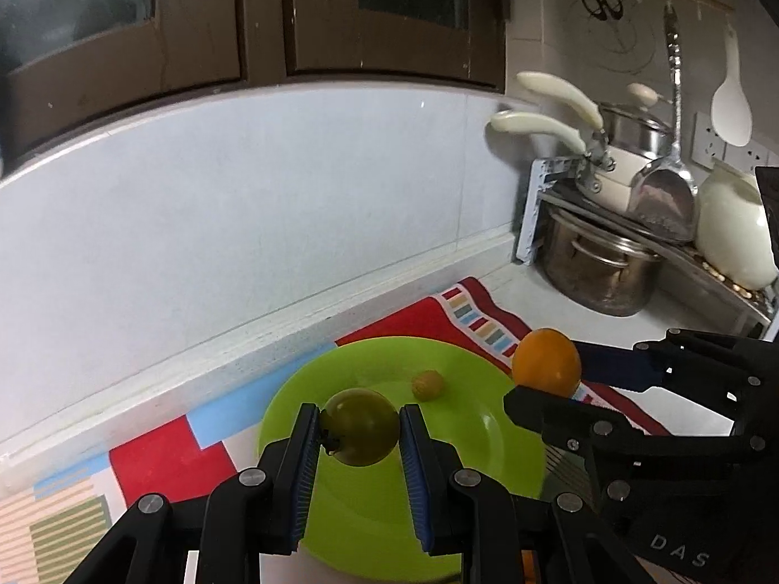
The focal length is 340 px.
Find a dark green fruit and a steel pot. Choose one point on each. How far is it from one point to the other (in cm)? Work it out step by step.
Dark green fruit: pixel (361, 421), depth ~ 10.9 cm
Steel pot: pixel (593, 266), depth ~ 35.9 cm
Offset across the image ~ 31.7 cm
Depth offset = 35.9 - 10.9 = 25.0 cm
Distance = sqrt(offset across the image**2 + depth offset**2) = sqrt(31.7**2 + 25.0**2) = 40.4 cm
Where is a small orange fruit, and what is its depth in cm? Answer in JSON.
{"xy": [547, 359], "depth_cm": 12.5}
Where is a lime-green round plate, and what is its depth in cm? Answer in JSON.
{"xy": [361, 532], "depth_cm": 19.4}
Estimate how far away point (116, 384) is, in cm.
23.4
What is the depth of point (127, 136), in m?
0.156
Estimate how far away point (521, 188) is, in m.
0.444
